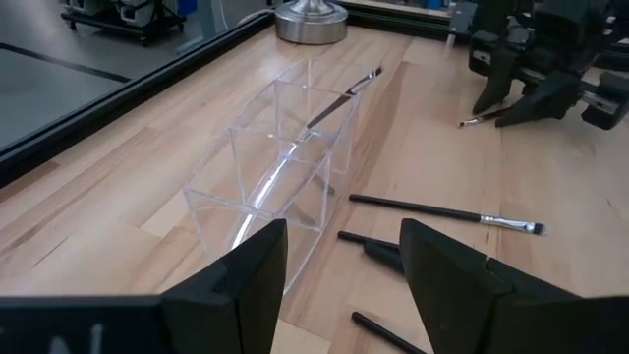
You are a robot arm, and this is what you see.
### Along the gripper's pointing direction, would the container at [285, 161] lie beyond a 260 mm advance?
(a) No (b) Yes
a

### what sideways move puts the gripper in line with the container at [285, 161]?
(a) 40 mm right (b) 40 mm left
b

